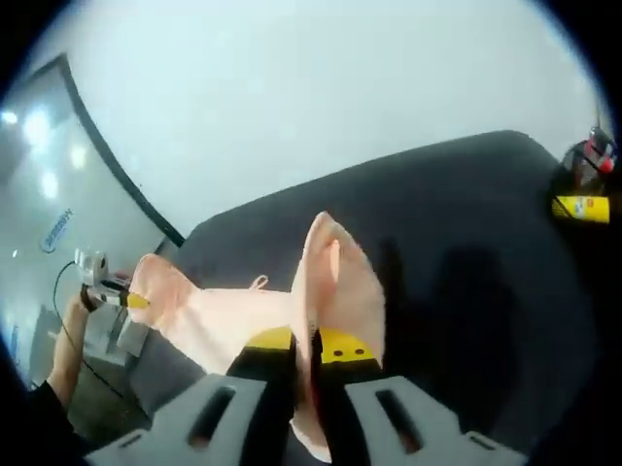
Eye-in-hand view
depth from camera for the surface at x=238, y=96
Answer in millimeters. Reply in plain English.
The surface at x=238, y=96 lies at roughly 385 millimeters from the camera.
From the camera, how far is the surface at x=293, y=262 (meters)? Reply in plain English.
The camera sees the surface at x=293, y=262 at a depth of 0.331 meters.
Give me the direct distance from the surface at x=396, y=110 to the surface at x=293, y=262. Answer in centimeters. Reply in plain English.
As the crow flies, the surface at x=396, y=110 to the surface at x=293, y=262 is 36.9 centimeters.
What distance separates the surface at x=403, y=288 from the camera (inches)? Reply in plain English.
Measured from the camera, the surface at x=403, y=288 is 8.1 inches away.
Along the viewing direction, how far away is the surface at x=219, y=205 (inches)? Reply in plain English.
The surface at x=219, y=205 is at a depth of 27.1 inches.
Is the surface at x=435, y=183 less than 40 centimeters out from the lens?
yes
